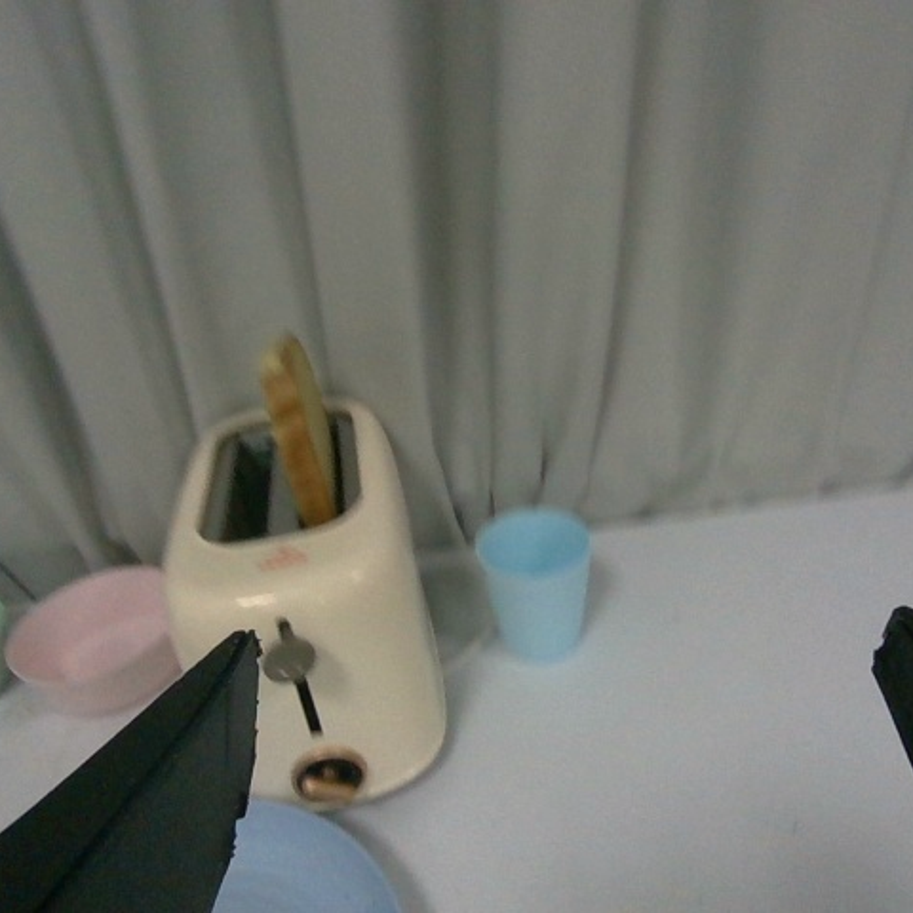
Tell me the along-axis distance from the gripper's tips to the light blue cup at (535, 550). About 352 millimeters.
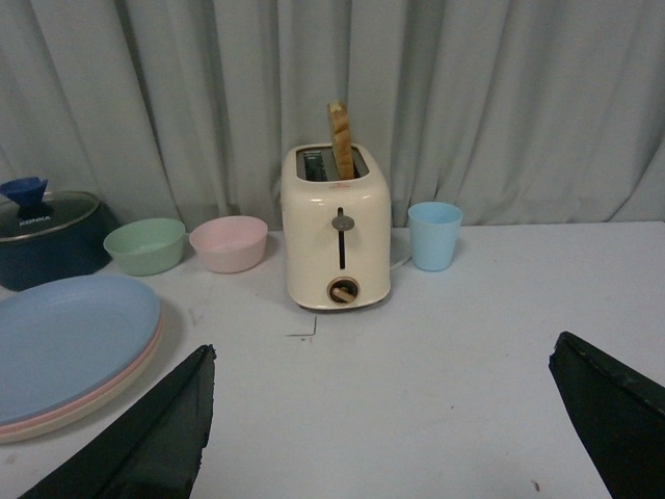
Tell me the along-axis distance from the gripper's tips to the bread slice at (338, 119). About 437 millimeters.
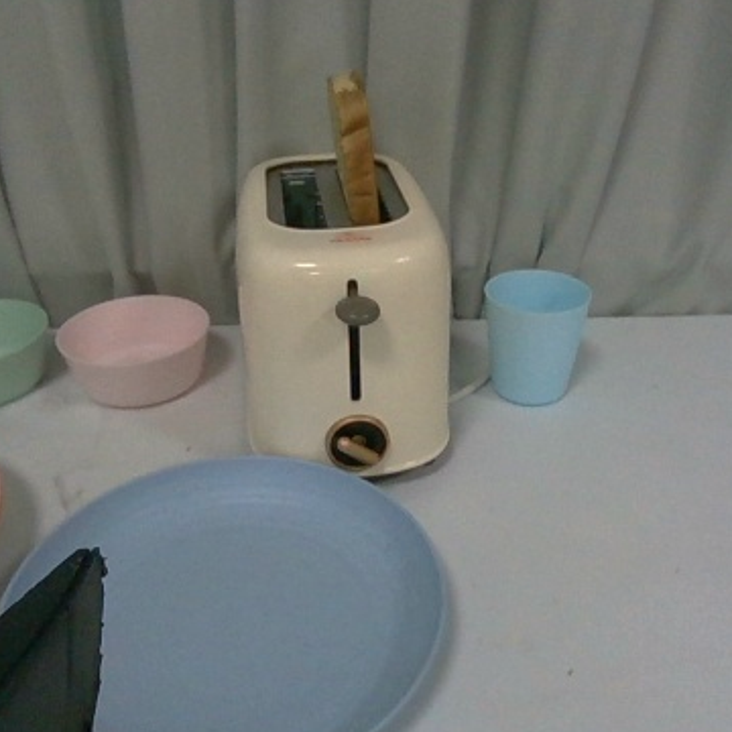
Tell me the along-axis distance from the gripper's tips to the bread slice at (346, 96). About 440 millimeters.
